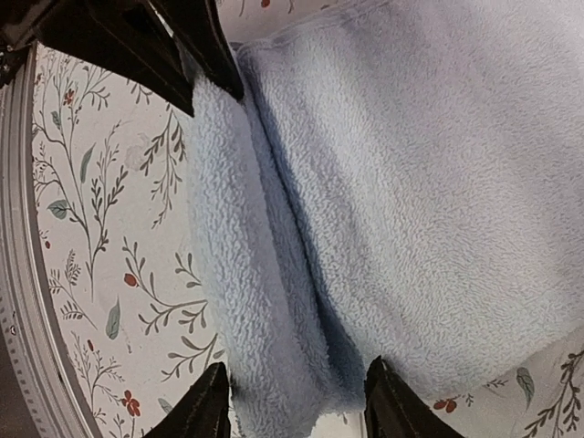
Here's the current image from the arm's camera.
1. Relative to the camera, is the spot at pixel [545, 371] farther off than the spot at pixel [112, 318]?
no
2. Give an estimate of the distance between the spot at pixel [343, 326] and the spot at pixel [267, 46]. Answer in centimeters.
12.4 cm
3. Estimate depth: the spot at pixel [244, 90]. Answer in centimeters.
12.1 cm
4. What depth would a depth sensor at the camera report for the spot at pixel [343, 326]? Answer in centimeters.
10.6 cm
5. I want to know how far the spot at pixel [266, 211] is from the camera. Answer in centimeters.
10.7 cm
